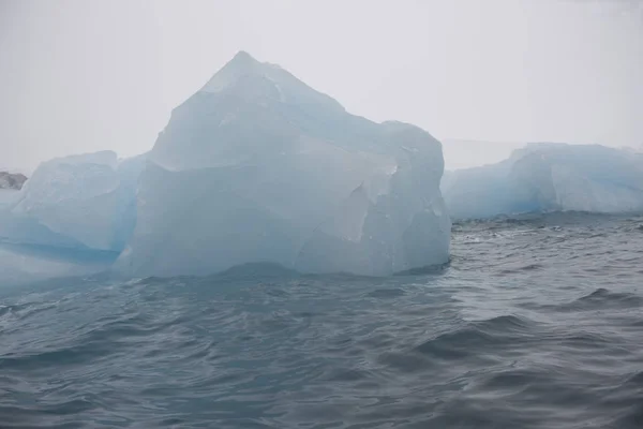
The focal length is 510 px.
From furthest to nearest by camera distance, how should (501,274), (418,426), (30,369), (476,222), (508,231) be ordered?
(476,222)
(508,231)
(501,274)
(30,369)
(418,426)

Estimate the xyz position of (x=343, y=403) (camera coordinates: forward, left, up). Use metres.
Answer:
(3.60, -0.16, -1.34)

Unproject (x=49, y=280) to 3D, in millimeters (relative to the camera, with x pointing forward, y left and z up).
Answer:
(9289, 4960, -1203)

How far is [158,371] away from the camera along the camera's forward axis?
4543 millimetres

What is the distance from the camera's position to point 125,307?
6945 mm

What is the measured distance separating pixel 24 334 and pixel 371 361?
427 cm

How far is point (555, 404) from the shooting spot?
3316mm

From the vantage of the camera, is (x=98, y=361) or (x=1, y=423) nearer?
(x=1, y=423)

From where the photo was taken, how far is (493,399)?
11.3 ft

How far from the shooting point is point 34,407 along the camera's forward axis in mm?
3832

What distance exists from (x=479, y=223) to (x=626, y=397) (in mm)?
13462

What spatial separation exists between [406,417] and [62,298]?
21.4 ft

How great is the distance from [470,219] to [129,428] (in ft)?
52.7

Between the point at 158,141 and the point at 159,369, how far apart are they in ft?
18.6

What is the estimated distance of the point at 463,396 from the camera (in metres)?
3.53

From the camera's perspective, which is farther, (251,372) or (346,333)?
(346,333)

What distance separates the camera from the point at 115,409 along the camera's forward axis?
3785 mm

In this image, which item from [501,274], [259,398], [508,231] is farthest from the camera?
[508,231]

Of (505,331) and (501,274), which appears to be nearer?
(505,331)

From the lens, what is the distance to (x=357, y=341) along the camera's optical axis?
493 centimetres

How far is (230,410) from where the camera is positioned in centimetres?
366

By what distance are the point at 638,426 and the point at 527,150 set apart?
16.7 meters

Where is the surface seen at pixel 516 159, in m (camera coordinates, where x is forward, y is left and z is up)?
(19.30, -7.38, 2.09)
